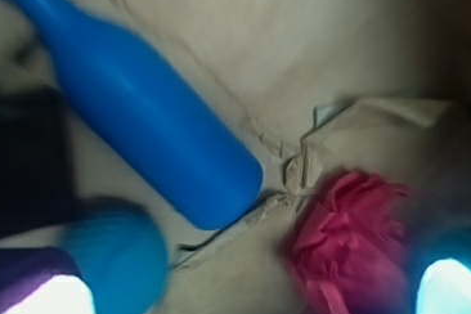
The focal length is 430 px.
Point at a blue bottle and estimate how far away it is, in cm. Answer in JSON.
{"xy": [134, 112], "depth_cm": 13.3}
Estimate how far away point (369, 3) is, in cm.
16.7
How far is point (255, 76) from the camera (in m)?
0.164
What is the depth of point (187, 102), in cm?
13.9
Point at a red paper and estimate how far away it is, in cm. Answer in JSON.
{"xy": [349, 246], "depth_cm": 15.0}
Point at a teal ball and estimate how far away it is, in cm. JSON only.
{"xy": [117, 259], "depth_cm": 13.8}
